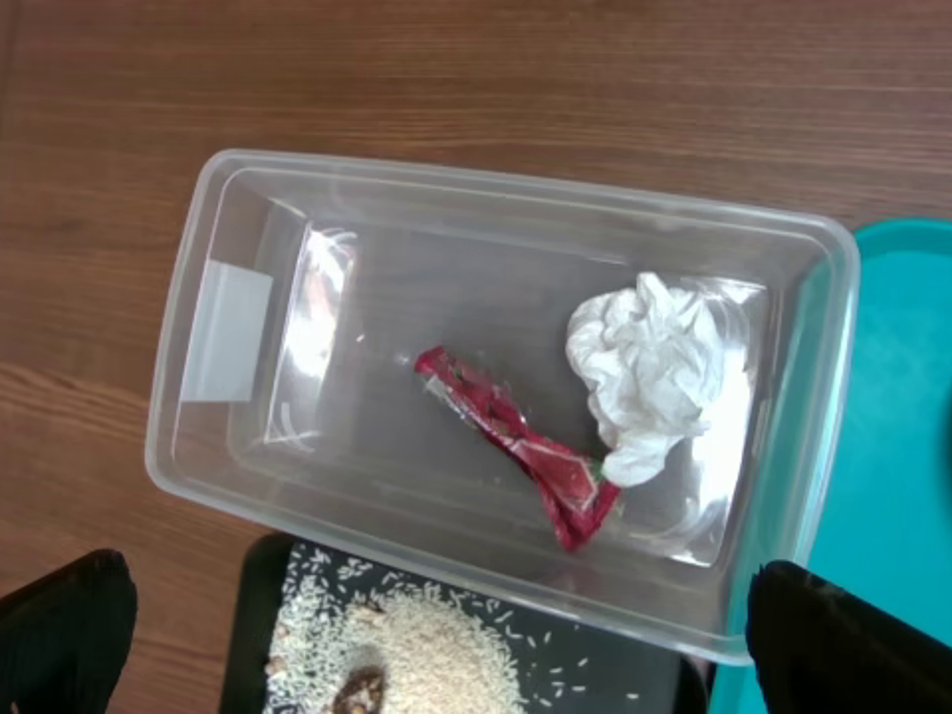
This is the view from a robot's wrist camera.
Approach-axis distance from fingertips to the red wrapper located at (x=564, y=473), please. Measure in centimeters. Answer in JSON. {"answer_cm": 21.7}
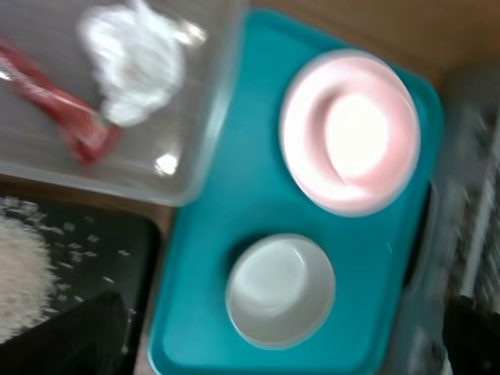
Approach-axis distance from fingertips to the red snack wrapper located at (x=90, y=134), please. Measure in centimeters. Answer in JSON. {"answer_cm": 21.6}
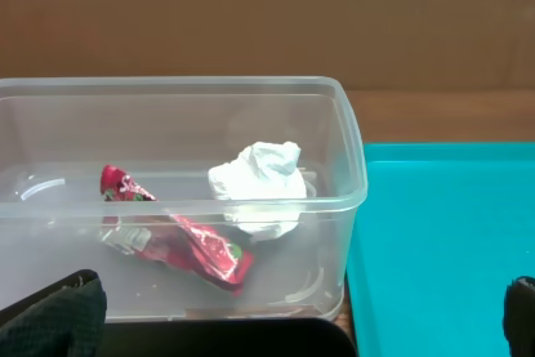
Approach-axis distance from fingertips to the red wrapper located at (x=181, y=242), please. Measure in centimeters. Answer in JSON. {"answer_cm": 12.4}
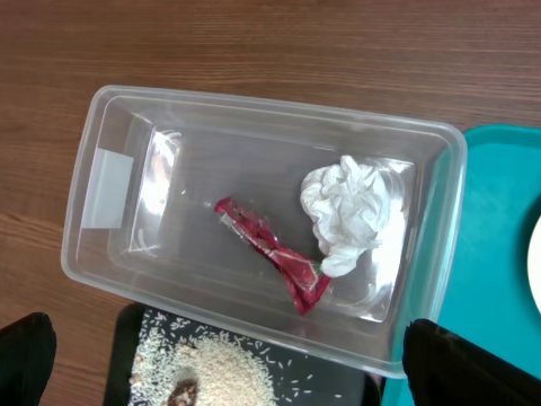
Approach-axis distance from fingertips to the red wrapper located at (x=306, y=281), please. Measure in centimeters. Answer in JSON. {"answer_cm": 21.3}
